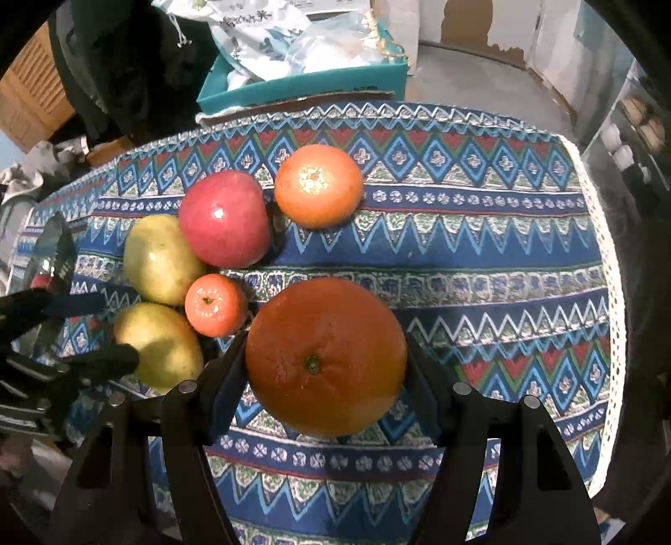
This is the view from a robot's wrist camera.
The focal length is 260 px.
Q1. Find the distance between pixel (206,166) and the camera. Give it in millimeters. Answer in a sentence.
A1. The distance from the camera to pixel (206,166) is 236 mm.

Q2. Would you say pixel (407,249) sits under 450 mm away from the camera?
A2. Yes.

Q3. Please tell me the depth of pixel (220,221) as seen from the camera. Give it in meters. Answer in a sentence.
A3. Pixel (220,221) appears at a camera distance of 0.150 m.

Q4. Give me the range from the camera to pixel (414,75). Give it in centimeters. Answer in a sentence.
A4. Along the camera's viewing axis, pixel (414,75) is 82.3 cm out.

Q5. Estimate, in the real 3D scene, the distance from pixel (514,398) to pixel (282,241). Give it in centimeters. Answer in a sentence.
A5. Pixel (514,398) and pixel (282,241) are 22.3 cm apart.

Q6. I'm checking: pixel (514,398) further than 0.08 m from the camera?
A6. Yes.

